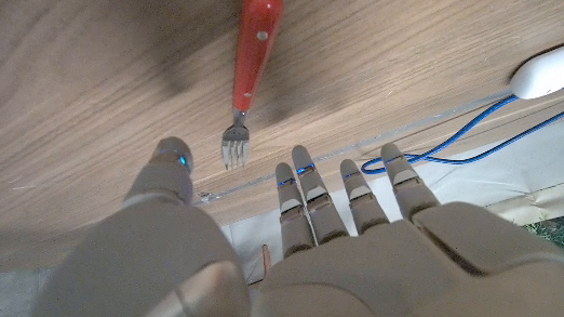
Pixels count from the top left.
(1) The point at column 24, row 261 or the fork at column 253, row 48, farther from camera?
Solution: point at column 24, row 261
